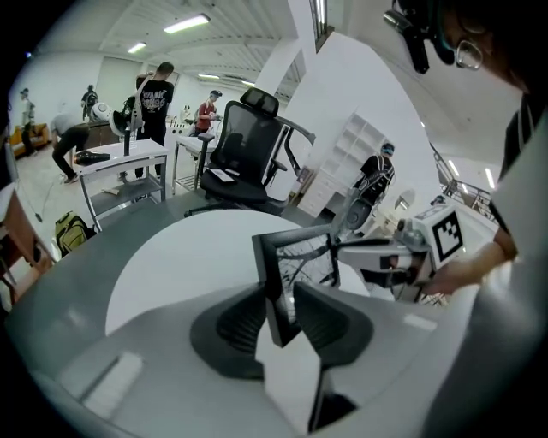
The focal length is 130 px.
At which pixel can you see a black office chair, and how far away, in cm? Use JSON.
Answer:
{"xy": [243, 150], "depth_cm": 109.0}

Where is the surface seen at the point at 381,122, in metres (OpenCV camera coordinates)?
(1.898, -1.727, 1.631)

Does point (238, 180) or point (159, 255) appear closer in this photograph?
point (159, 255)

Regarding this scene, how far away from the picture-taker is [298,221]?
184.7 cm

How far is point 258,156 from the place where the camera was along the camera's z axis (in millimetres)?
1171

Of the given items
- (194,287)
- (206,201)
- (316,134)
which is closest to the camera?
(194,287)

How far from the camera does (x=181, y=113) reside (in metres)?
3.535

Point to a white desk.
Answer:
(119,162)

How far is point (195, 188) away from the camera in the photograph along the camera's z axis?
1.368 metres

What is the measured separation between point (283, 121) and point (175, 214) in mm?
1341

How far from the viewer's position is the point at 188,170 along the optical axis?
2.022 m

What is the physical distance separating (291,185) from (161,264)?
1.443 meters

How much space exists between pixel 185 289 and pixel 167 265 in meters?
0.046

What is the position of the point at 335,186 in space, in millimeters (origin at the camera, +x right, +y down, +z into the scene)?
(924, -487, 1913)

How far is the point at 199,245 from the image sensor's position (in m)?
0.203

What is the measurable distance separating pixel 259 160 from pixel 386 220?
8.029 ft

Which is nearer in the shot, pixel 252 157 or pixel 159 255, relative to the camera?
pixel 159 255

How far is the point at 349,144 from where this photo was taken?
1872mm

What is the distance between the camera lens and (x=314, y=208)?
2.140 meters
